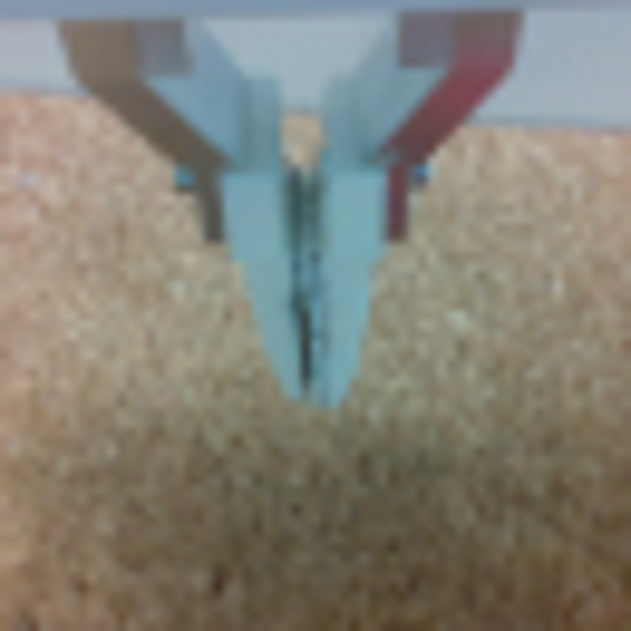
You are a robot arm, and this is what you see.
> Tell me which of the spot at pixel (x=567, y=199) and the spot at pixel (x=402, y=558) sits nearer to the lens.
[1] the spot at pixel (x=402, y=558) [2] the spot at pixel (x=567, y=199)
[1]
> Looking at this photo, is the spot at pixel (x=150, y=257) or the spot at pixel (x=72, y=470) farther from where the picture was taken?
[1] the spot at pixel (x=72, y=470) [2] the spot at pixel (x=150, y=257)
[2]
> does the spot at pixel (x=24, y=33) sit further than 20 cm away from the lens
[1] Yes [2] No
[1]
